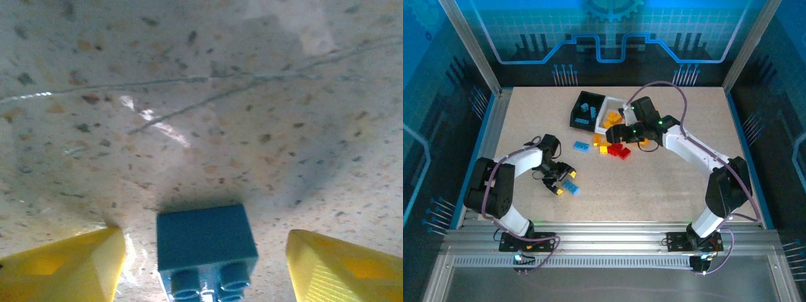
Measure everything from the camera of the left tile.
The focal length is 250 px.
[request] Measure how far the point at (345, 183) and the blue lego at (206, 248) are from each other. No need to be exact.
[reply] Roughly 55 mm.
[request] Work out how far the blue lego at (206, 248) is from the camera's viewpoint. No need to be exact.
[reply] It's roughly 77 mm from the lens.
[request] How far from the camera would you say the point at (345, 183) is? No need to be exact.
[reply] About 88 mm from the camera.
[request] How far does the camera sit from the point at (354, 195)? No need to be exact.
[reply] Roughly 96 mm.
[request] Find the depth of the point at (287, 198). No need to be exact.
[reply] Its depth is about 90 mm.
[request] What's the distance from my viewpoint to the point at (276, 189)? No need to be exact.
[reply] The point at (276, 189) sits about 85 mm away.
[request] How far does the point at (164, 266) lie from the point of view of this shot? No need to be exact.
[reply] 73 mm or so.
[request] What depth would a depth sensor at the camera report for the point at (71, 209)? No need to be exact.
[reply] Depth: 76 mm.
